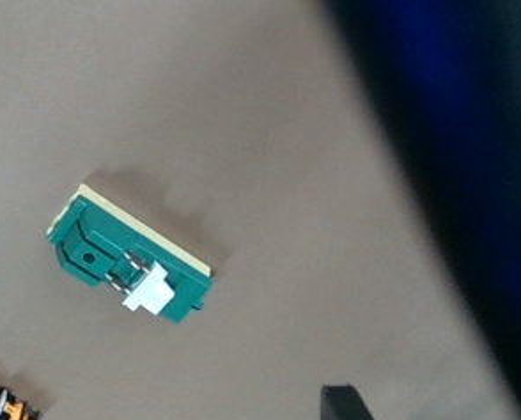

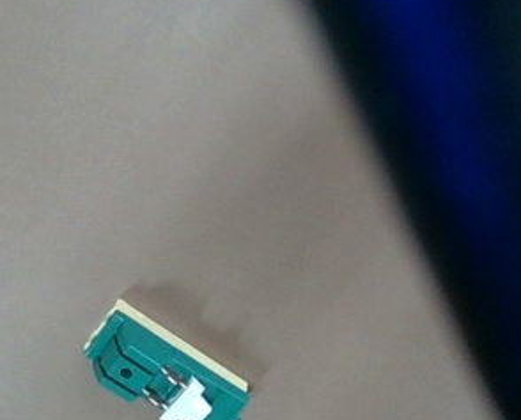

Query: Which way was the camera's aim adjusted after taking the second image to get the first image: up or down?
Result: Down.
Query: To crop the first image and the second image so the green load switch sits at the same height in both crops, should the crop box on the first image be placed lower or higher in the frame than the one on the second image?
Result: Higher.
